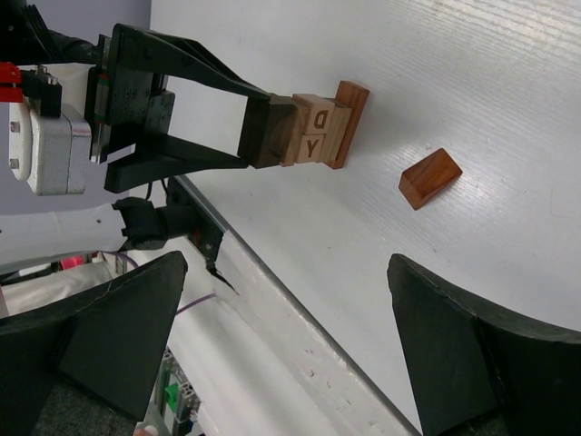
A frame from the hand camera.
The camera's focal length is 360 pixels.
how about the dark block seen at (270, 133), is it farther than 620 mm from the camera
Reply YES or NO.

NO

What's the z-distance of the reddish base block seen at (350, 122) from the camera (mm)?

371 mm

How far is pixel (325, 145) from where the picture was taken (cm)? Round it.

36 cm

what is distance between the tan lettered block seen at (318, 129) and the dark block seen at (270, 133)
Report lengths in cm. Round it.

6 cm

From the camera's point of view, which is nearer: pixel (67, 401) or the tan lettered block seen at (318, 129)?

pixel (67, 401)

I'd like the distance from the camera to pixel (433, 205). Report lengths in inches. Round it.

13 in

